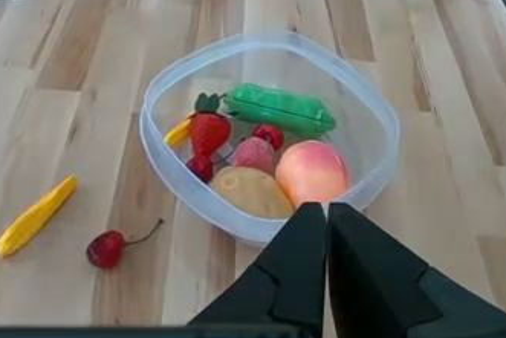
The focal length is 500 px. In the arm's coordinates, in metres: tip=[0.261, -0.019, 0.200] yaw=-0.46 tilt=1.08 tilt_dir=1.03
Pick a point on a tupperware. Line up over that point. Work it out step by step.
Tupperware: pixel (369, 106)
Spot straight below the gripper: below the image
Offset right in the image ≈ 0.088 m
Offset up in the image ≈ 0.246 m
Image right, in the arm's axes = (cos(yaw), sin(yaw)) = (cos(-0.46), sin(-0.46)) = (0.896, -0.444)
Image up, in the arm's axes = (-sin(yaw), cos(yaw)) = (0.444, 0.896)
Move = offset right * image right + offset up * image up = 0.088 * (0.896, -0.444) + 0.246 * (0.444, 0.896) = (0.188, 0.181) m
Target = tip + move = (0.261, -0.019) + (0.188, 0.181) = (0.449, 0.162) m
Length of the move = sqrt(0.188^2 + 0.181^2) = 0.261 m
Lined up already (within 0.02 m)? 0.261 >= 0.02, so no
